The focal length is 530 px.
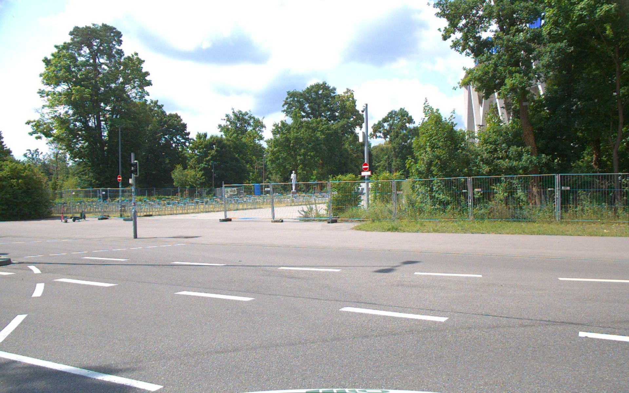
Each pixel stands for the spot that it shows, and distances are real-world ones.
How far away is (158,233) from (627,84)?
25517 mm

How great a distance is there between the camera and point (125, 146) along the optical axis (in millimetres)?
63959

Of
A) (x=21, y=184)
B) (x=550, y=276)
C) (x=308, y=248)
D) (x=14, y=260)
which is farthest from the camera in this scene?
(x=21, y=184)

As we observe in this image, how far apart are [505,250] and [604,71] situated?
52.2ft

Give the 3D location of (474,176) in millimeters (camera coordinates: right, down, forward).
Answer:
(7236, -751, 24702)

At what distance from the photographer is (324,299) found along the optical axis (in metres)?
8.03

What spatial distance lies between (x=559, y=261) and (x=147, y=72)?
62.0 metres

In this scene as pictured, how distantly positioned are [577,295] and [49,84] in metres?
65.1

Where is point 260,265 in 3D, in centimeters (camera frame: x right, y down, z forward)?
(-139, 161, 1238)

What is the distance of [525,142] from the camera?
961 inches

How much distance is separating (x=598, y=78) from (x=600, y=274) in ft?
69.1

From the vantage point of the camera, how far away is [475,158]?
25.1 meters

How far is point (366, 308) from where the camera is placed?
7.20 meters

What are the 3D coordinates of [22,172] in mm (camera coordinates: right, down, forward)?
(-20806, -1391, 36975)

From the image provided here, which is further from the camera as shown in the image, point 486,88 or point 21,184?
point 21,184

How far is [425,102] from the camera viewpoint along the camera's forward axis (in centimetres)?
2750

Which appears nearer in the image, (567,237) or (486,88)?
(567,237)

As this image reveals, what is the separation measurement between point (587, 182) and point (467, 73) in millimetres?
8207

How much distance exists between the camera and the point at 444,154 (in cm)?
2462

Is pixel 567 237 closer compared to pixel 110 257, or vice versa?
pixel 110 257

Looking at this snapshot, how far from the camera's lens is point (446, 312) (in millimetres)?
7203

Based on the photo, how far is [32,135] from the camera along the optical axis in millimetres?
64991

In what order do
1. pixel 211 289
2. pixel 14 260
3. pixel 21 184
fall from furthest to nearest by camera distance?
1. pixel 21 184
2. pixel 14 260
3. pixel 211 289
